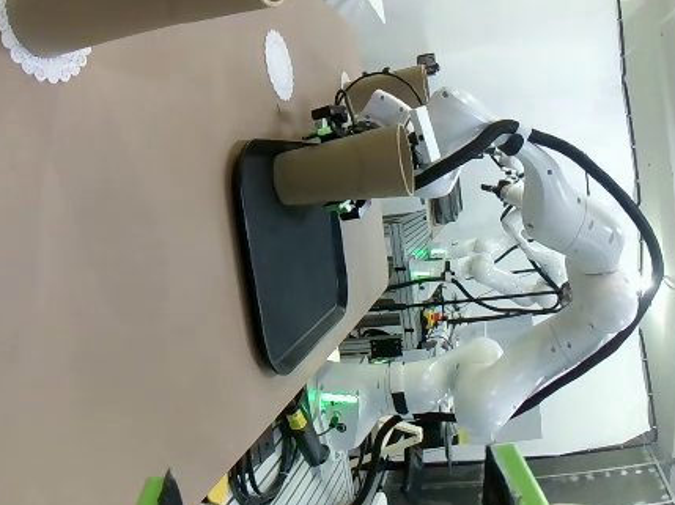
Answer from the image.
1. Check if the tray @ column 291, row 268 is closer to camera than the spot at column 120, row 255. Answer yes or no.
No.
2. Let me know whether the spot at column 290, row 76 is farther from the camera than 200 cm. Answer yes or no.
No.
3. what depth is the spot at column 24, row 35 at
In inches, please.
11.5 in.
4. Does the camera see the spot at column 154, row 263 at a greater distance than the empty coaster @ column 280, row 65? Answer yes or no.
No.
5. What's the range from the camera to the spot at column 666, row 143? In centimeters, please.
372.2 cm.
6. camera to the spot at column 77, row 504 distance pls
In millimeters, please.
312 mm.
